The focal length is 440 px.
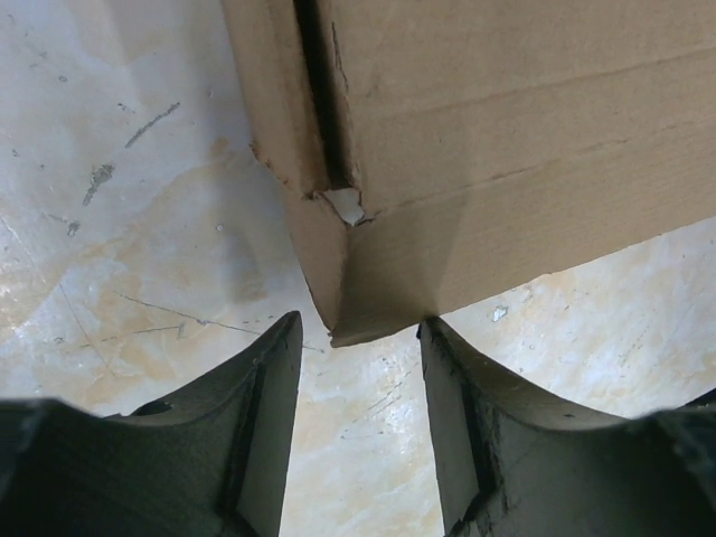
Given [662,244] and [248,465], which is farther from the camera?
[662,244]

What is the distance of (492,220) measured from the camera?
106 millimetres

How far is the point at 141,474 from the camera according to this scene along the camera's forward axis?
0.050 meters

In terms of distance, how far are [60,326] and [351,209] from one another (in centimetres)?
11.0

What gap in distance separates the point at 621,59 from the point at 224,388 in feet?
0.376

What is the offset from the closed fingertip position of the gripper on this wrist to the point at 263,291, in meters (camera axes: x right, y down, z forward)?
(-0.038, -0.011, 0.011)

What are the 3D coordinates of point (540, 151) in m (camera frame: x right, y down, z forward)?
(0.041, -0.027, 0.099)

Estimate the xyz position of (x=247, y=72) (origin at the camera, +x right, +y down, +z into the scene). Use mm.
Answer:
(-29, -50, 110)

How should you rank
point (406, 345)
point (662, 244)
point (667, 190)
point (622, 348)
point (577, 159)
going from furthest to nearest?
point (622, 348), point (662, 244), point (406, 345), point (667, 190), point (577, 159)

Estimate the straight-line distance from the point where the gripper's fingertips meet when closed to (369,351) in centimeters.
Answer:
4.7

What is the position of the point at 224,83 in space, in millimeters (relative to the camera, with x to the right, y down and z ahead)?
(-41, -55, 128)

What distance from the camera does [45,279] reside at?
0.130 m

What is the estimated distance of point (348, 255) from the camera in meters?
0.096

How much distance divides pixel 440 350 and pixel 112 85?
113 mm

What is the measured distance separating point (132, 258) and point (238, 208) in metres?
0.037

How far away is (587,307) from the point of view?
0.245 meters

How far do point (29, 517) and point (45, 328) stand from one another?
0.125 meters

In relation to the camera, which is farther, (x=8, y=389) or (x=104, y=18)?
(x=8, y=389)

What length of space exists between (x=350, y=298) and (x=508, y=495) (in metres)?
0.059

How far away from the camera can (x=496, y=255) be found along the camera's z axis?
11.7cm

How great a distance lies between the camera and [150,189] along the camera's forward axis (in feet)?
0.431

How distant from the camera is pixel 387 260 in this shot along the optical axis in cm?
10.2

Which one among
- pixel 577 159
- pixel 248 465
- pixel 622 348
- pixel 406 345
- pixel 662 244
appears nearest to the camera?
pixel 248 465

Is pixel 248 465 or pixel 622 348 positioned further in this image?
pixel 622 348

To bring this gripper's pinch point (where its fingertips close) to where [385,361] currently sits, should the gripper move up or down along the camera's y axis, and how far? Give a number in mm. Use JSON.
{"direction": "down", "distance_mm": 23}

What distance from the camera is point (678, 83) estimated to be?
11.0cm

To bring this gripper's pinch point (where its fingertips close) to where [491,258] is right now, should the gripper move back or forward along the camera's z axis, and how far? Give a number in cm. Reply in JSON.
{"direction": "back", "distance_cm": 3.1}
